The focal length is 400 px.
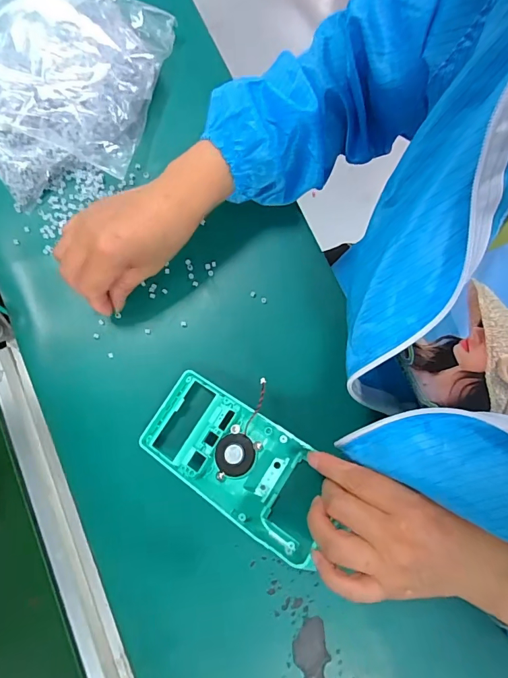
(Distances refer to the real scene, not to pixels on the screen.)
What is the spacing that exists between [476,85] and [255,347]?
24.6 cm

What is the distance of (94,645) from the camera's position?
1.138 ft

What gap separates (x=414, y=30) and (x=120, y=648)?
519 mm

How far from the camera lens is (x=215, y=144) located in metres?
0.334

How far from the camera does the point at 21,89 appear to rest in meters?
0.384

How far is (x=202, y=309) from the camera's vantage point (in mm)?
382

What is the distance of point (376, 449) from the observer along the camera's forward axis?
276mm

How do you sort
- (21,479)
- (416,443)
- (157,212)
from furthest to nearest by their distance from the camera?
(21,479) → (157,212) → (416,443)

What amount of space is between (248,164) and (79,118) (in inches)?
7.35

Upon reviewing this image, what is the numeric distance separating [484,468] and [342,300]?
19.8 centimetres

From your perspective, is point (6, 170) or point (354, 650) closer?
point (354, 650)

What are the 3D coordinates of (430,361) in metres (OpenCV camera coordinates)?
(0.115, 0.015, 0.263)

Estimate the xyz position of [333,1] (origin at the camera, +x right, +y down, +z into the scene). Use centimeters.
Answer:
(25.4, -108.6, 129.5)

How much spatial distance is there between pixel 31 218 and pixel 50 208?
2.2 centimetres

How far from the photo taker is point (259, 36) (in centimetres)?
137.3

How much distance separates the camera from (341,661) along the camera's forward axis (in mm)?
332

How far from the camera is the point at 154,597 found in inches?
13.63

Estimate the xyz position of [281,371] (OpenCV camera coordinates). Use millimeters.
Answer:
(25, 30, 370)

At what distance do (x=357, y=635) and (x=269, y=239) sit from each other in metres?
0.362

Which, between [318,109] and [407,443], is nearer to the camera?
[407,443]

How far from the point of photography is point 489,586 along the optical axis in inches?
10.48

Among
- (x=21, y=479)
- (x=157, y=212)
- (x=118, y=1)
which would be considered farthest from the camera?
(x=118, y=1)

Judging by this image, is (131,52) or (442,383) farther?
(131,52)
